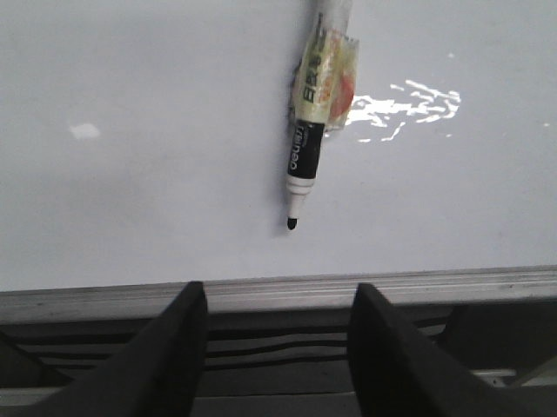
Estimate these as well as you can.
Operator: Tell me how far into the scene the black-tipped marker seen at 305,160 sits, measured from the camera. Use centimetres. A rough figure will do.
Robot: 20
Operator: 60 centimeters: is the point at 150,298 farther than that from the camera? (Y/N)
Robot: N
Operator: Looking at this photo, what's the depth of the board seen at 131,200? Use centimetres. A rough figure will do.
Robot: 23
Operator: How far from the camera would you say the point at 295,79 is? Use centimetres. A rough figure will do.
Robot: 21
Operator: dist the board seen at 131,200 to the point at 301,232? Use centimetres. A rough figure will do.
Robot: 9
